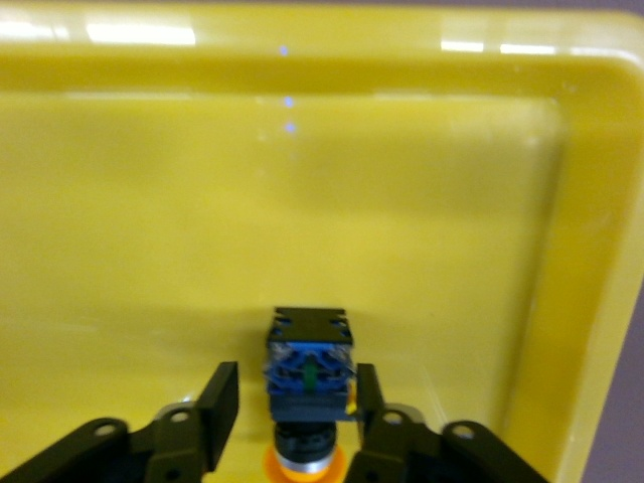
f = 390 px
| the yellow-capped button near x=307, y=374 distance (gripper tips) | 1.0 cm. |
